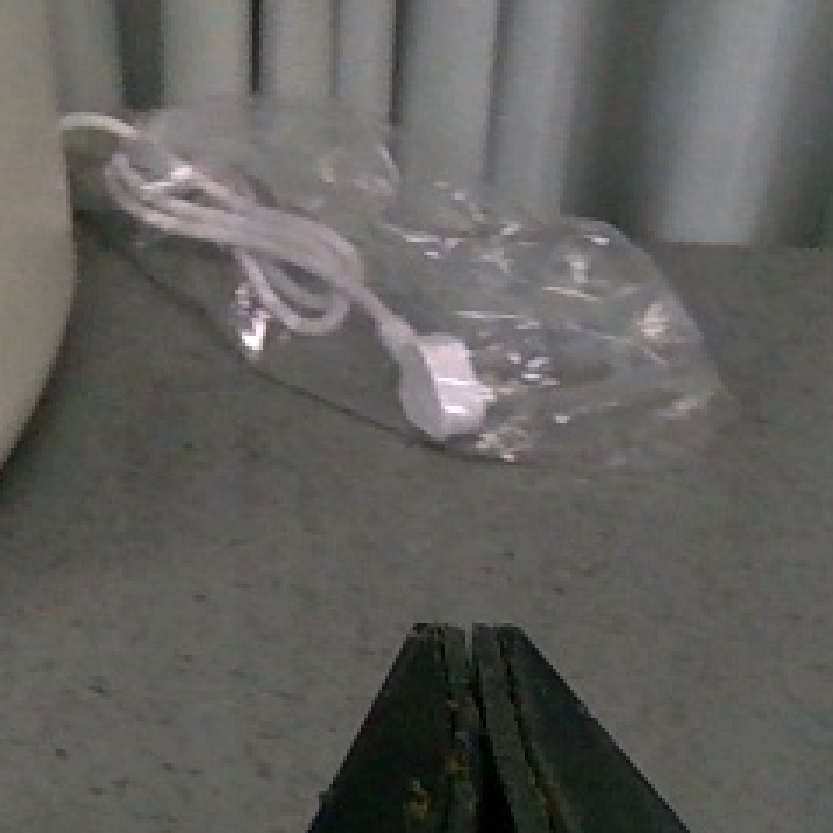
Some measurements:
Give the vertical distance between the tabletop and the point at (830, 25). Around 89mm
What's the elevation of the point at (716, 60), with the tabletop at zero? Around 76mm
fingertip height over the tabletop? Around 200mm
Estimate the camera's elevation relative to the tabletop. Around 273mm
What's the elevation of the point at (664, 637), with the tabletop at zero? Around 0mm
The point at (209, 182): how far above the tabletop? Around 36mm
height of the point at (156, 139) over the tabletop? Around 44mm
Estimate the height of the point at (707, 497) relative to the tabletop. Around 0mm
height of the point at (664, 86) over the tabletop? Around 58mm
